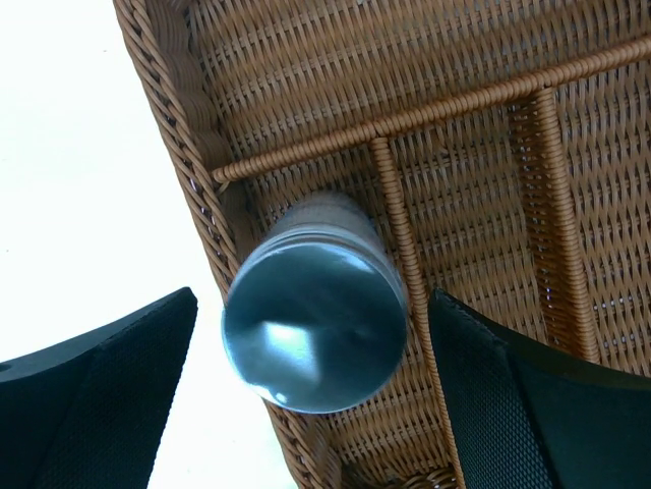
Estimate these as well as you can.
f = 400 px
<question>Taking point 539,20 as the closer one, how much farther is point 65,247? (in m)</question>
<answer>0.059 m.</answer>
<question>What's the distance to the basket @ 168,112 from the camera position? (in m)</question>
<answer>0.203 m.</answer>
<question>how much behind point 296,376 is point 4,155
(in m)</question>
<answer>0.150 m.</answer>
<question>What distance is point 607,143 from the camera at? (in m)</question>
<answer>0.244 m.</answer>
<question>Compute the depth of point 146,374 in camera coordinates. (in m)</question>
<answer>0.107 m.</answer>
